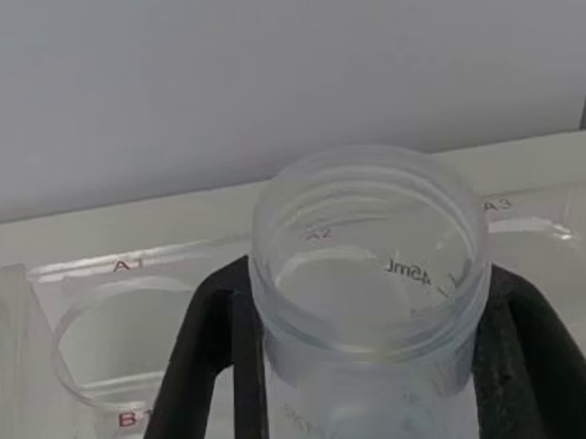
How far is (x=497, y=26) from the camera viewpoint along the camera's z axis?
0.942ft

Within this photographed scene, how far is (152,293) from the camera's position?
181mm

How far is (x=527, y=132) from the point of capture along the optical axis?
316 millimetres

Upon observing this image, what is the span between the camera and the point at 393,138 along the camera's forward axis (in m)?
0.310

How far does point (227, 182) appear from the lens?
310mm

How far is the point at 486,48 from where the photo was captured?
292 millimetres

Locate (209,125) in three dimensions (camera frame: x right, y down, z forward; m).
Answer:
(-0.026, -0.029, 0.294)

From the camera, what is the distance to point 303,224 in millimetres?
123

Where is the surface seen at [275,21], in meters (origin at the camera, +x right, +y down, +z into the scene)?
(-0.005, -0.057, 0.274)

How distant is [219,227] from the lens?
0.974 feet

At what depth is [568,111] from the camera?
312 mm

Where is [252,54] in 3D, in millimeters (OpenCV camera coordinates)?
(-12, -49, 280)
